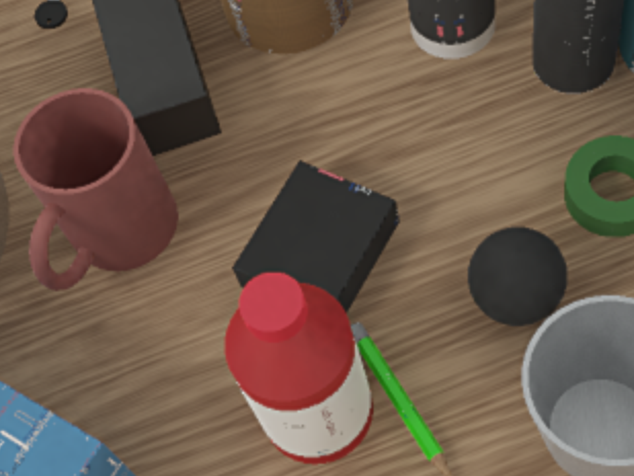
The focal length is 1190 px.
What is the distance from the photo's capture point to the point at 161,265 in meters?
0.739

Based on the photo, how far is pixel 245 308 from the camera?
0.547 m

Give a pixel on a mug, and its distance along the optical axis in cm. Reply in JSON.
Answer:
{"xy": [105, 210], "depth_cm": 67.8}

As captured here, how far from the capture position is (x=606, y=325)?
616 mm

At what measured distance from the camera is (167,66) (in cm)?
75.3

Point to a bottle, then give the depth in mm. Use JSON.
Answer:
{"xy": [300, 368], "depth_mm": 564}

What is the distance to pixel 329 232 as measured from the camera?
2.298 ft

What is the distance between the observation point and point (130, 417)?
695 mm

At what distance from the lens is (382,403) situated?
2.218 ft

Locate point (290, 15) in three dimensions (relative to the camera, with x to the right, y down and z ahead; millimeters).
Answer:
(-16, -140, 759)

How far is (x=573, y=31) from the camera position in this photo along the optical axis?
69.4cm
